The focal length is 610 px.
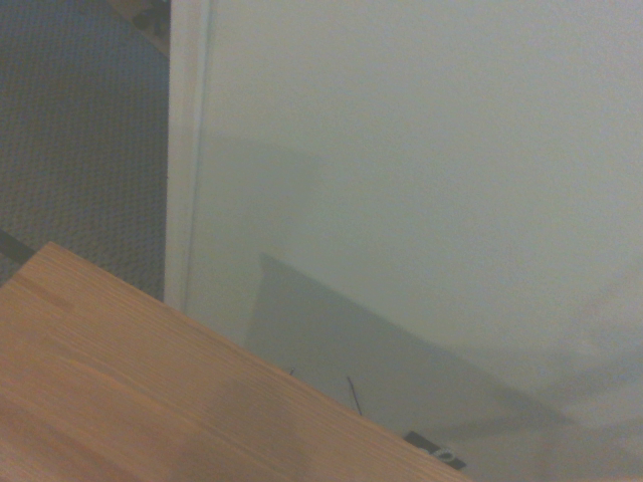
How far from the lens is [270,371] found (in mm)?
506
